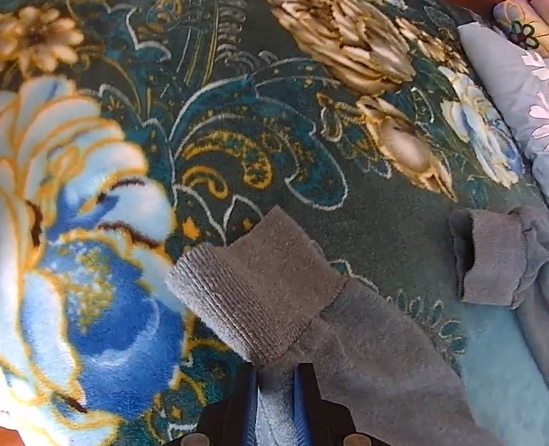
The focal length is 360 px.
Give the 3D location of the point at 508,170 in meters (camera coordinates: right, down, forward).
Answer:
(0.328, -0.086, 0.432)

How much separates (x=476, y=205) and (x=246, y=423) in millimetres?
358

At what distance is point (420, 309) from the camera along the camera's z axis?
0.246m

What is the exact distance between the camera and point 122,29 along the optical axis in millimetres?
229

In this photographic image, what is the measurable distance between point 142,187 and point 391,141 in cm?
23.0

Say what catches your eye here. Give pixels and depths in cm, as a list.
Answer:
- grey sweater (406,380): 18.0 cm
- floral blanket (205,98): 23.7 cm

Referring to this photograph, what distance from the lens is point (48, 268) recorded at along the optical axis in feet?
0.496

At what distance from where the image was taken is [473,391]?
0.781 ft

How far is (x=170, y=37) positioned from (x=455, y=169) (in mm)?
306

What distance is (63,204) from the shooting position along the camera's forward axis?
16.5 cm

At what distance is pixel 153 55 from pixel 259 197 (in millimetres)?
132

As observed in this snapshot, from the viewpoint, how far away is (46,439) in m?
0.122

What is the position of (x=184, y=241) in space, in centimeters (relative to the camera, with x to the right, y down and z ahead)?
(-4.8, 0.9, 18.9)

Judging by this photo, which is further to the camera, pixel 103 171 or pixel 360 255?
pixel 360 255

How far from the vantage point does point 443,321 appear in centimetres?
25.2

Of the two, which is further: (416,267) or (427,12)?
(427,12)

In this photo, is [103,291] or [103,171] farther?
[103,171]

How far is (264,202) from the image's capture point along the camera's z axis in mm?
225
